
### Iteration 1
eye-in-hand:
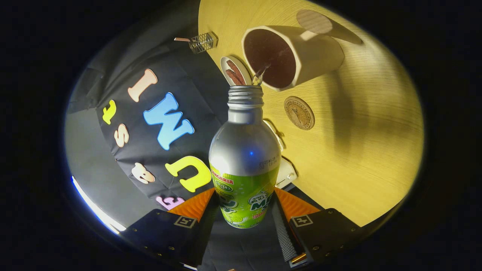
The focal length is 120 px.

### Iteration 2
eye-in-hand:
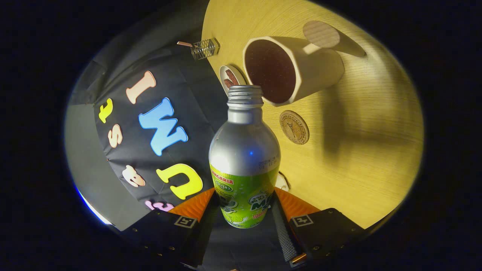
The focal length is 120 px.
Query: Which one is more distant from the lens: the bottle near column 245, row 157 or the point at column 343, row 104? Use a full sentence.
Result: For the bottle near column 245, row 157 versus the point at column 343, row 104, the deeper object is the point at column 343, row 104.
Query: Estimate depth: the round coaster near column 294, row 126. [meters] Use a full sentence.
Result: From the lens, the round coaster near column 294, row 126 is about 0.286 m away.
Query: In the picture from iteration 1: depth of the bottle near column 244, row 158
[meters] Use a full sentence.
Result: In camera coordinates, the bottle near column 244, row 158 has a depth of 0.081 m.
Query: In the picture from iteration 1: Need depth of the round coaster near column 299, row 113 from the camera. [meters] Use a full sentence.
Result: In camera coordinates, the round coaster near column 299, row 113 has a depth of 0.276 m.
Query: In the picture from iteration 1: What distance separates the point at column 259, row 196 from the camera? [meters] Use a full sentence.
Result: The camera is separated from the point at column 259, row 196 by 0.098 m.
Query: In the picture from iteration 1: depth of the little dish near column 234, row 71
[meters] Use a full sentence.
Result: The camera is separated from the little dish near column 234, row 71 by 0.387 m.
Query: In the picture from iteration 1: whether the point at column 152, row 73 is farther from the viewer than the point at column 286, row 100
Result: yes
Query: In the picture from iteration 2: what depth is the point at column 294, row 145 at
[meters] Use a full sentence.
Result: The depth of the point at column 294, row 145 is 0.344 m.
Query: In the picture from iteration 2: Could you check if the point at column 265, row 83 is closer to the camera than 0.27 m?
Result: yes
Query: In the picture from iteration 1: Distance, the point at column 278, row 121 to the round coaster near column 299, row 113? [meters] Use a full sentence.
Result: The distance from the point at column 278, row 121 to the round coaster near column 299, row 113 is 0.146 m.
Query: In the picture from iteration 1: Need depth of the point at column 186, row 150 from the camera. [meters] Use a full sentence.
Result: From the lens, the point at column 186, row 150 is about 0.761 m away.
